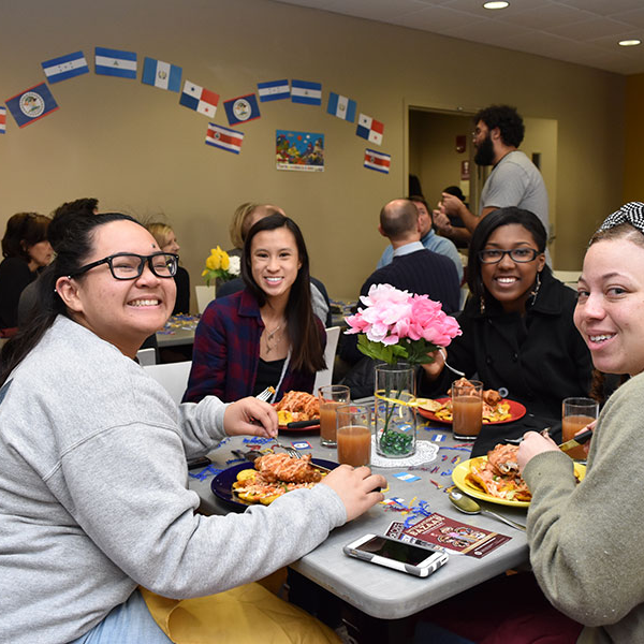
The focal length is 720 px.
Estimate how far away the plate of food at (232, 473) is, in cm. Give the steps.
Edges: (225, 508), (329, 460)
True size ≈ 24.2 cm
Size in pixels = √((329 - 225)² + (508 - 460)²) = 115 px
Distance from the camera = focal length × true size / size in pixels = 720 × 24.2 / 115 = 151.5 cm
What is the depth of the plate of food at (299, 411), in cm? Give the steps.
Edges: (273, 406), (319, 406)
True size ≈ 13.0 cm
Size in pixels = 319 - 273 = 46 px
Distance from the camera = focal length × true size / size in pixels = 720 × 13.0 / 46 = 203.5 cm
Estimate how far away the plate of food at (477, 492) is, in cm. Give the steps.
Edges: (451, 472), (582, 480)
True size ≈ 27.2 cm
Size in pixels = √((582 - 451)² + (480 - 472)²) = 131 px
Distance from the camera = focal length × true size / size in pixels = 720 × 27.2 / 131 = 149.5 cm
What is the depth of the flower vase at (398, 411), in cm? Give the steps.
Edges: (395, 363), (395, 458)
True size ≈ 22.9 cm
Size in pixels = 458 - 363 = 95 px
Distance from the camera = focal length × true size / size in pixels = 720 × 22.9 / 95 = 173.6 cm
